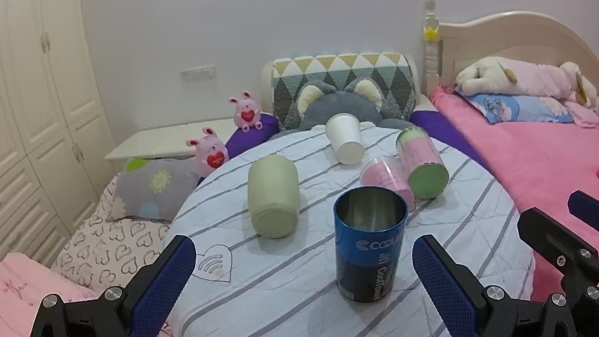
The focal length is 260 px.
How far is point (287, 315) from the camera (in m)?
0.236
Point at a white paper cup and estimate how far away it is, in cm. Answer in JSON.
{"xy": [345, 136], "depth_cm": 47.0}
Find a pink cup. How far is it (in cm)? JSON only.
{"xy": [386, 176], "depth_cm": 34.0}
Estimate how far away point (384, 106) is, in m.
1.058
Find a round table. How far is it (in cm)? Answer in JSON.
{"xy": [265, 308], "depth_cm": 24.6}
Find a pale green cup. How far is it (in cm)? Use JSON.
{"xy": [272, 195], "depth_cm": 32.6}
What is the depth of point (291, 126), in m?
1.167
